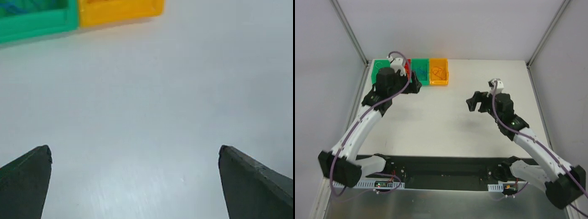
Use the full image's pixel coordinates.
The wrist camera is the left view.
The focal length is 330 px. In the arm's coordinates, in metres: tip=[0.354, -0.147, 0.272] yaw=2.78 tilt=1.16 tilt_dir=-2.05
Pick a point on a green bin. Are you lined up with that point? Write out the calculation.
Green bin: at (27, 27)
Going straight down, the gripper lands at: (76, 184)
Error right in the picture ≈ -0.071 m
Error up in the picture ≈ 0.179 m
Picture right, in the arm's axes = (cos(yaw), sin(yaw)) = (cos(2.78), sin(2.78)) = (-0.935, 0.354)
Picture up, in the arm's axes = (-sin(yaw), cos(yaw)) = (-0.354, -0.935)
Move = error right * picture right + error up * picture up = -0.071 * (-0.935, 0.354) + 0.179 * (-0.354, -0.935) = (0.003, -0.192) m
Goal = tip + move = (0.354, -0.147) + (0.003, -0.192) = (0.357, -0.339) m
Length of the move = sqrt(0.003^2 + (-0.192)^2) = 0.192 m
Lined up (within 0.02 m)? 0.192 >= 0.02, so no
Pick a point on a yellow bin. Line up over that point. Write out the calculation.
Yellow bin: at (119, 6)
Going straight down, the gripper lands at: (76, 184)
Error right in the picture ≈ 0.039 m
Error up in the picture ≈ 0.223 m
Picture right, in the arm's axes = (cos(yaw), sin(yaw)) = (cos(2.78), sin(2.78)) = (-0.935, 0.354)
Picture up, in the arm's axes = (-sin(yaw), cos(yaw)) = (-0.354, -0.935)
Move = error right * picture right + error up * picture up = 0.039 * (-0.935, 0.354) + 0.223 * (-0.354, -0.935) = (-0.115, -0.195) m
Goal = tip + move = (0.354, -0.147) + (-0.115, -0.195) = (0.239, -0.342) m
Length of the move = sqrt((-0.115)^2 + (-0.195)^2) = 0.226 m
Lined up to begin with (within 0.02 m)? 0.226 >= 0.02, so no
